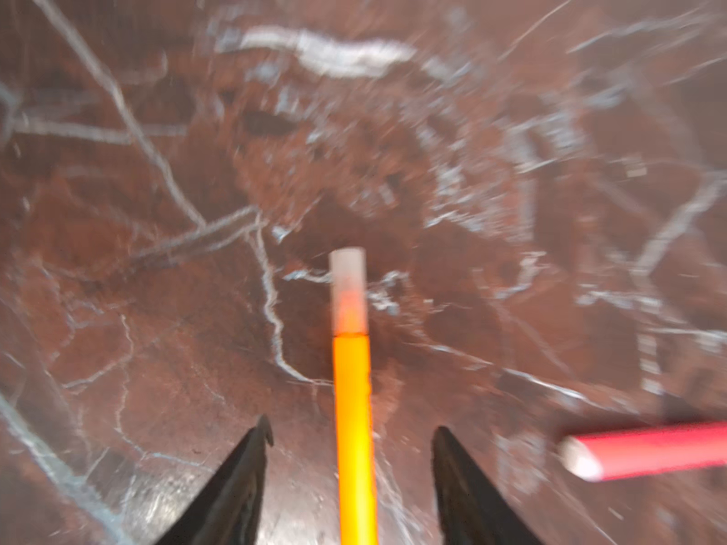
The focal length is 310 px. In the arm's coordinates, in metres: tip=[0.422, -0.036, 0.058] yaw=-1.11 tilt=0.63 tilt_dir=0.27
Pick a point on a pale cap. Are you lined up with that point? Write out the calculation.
Pale cap: at (347, 279)
Going straight down, the gripper lands at: (334, 414)
Error right in the image: about 0.006 m
Error up in the image: about 0.054 m
Image right, in the arm's axes = (cos(yaw), sin(yaw)) = (cos(-1.11), sin(-1.11)) = (0.445, -0.896)
Image up, in the arm's axes = (-sin(yaw), cos(yaw)) = (0.896, 0.445)
Move = error right * image right + error up * image up = 0.006 * (0.445, -0.896) + 0.054 * (0.896, 0.445) = (0.051, 0.019) m
Target = tip + move = (0.422, -0.036) + (0.051, 0.019) = (0.473, -0.017) m
Length of the move = sqrt(0.051^2 + 0.019^2) = 0.054 m
Lined up (within 0.02 m)? 0.054 >= 0.02, so no
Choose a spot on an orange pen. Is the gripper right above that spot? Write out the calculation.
Orange pen: at (351, 377)
Going straight down, the gripper lands at: (334, 414)
Error right in the image: about 0.006 m
Error up in the image: about 0.015 m
Image right, in the arm's axes = (cos(yaw), sin(yaw)) = (cos(-1.11), sin(-1.11)) = (0.445, -0.896)
Image up, in the arm's axes = (-sin(yaw), cos(yaw)) = (0.896, 0.445)
Move = error right * image right + error up * image up = 0.006 * (0.445, -0.896) + 0.015 * (0.896, 0.445) = (0.016, 0.001) m
Target = tip + move = (0.422, -0.036) + (0.016, 0.001) = (0.438, -0.035) m
Length of the move = sqrt(0.016^2 + 0.001^2) = 0.016 m
Lined up (within 0.02 m)? 0.016 < 0.02, so yes
